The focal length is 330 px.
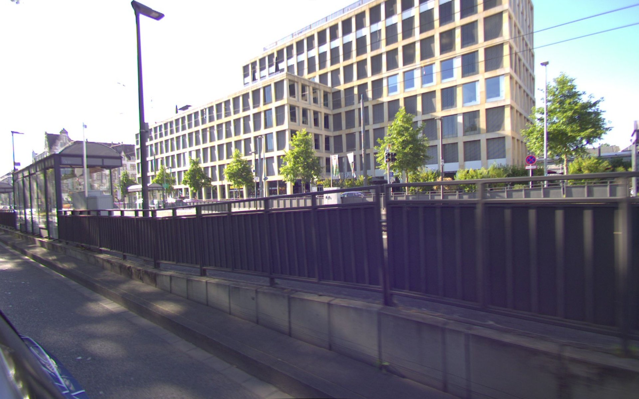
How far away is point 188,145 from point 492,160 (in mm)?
56769

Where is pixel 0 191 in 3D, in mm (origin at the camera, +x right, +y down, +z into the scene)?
(-24540, -539, 25925)

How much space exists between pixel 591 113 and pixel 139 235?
2693 cm

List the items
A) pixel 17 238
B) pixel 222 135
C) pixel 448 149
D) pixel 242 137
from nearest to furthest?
pixel 17 238 → pixel 448 149 → pixel 242 137 → pixel 222 135

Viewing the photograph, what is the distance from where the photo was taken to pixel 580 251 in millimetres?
1851

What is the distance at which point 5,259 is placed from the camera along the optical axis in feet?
31.1

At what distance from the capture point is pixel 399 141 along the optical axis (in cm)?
2902

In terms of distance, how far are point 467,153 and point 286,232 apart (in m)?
38.0

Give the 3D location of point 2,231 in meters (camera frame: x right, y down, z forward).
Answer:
(-15.75, 1.63, 16.76)

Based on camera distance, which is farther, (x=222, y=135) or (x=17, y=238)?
(x=222, y=135)

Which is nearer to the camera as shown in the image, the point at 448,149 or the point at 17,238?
the point at 17,238

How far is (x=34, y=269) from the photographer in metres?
7.76

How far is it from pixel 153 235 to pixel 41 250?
7.57 m

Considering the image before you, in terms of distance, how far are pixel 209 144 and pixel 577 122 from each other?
57.2 m

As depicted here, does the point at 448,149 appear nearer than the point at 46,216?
No

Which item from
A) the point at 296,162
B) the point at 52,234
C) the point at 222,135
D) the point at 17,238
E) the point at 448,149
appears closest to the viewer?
the point at 52,234

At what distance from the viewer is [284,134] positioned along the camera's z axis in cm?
5084

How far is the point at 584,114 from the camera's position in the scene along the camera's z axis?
2175 centimetres

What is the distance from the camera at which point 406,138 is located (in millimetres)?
29726

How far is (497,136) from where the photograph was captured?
41.1 m

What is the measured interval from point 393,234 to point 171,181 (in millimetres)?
61726

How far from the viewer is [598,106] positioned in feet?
70.8

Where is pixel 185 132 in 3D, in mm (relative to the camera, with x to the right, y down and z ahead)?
(-27086, -13477, 69798)
